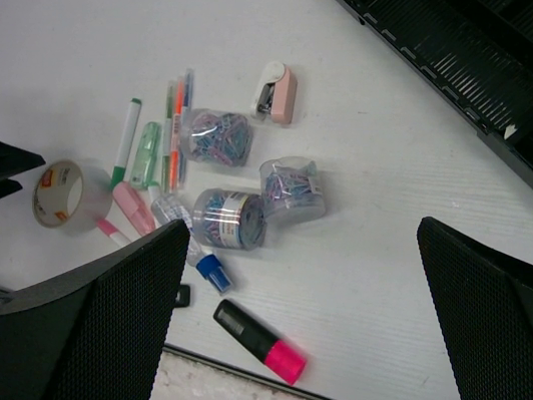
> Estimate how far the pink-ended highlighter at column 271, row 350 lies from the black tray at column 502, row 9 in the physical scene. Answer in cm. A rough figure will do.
38 centimetres
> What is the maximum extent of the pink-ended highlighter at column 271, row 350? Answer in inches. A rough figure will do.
4 inches
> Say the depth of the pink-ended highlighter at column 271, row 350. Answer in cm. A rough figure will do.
37 centimetres
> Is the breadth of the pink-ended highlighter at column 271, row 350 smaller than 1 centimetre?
no
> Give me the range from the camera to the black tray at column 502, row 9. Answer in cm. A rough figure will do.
36 centimetres
